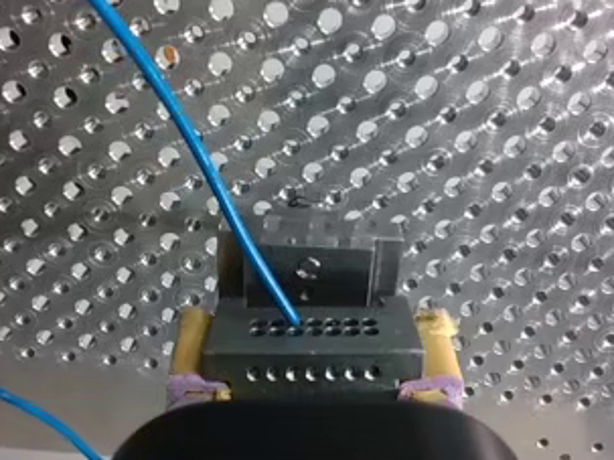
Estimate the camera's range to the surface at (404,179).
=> From where the picture was taken, the surface at (404,179) is about 0.257 m away.
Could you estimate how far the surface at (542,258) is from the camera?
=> The distance between the lens and the surface at (542,258) is 0.271 m.
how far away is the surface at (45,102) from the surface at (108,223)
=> Taking depth into account, the surface at (108,223) and the surface at (45,102) are 0.056 m apart.
